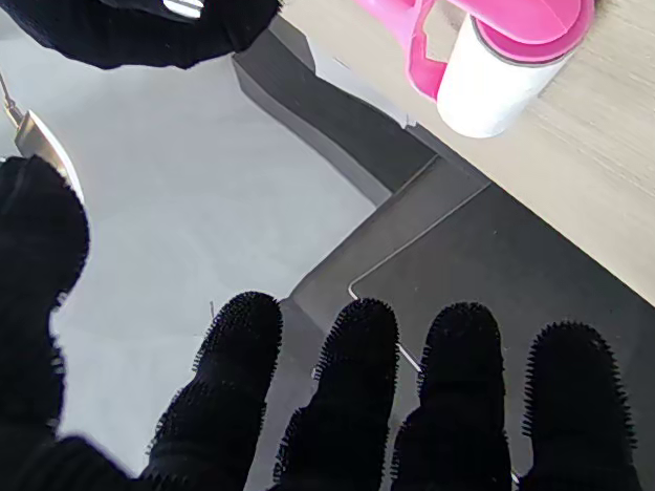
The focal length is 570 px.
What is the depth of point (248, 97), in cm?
76.5
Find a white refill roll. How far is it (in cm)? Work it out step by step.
Location: (492, 85)
Edge pixels: (446, 68), (531, 99)
Size in the image = sqrt((531 - 446)^2 + (99 - 68)^2) = 90 px
Real size ≈ 3.8 cm
Distance from the camera = focal length * real size / size in the image = 570 * 3.8 / 90 = 24.1 cm
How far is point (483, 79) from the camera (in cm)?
23.4
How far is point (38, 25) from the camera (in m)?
0.263
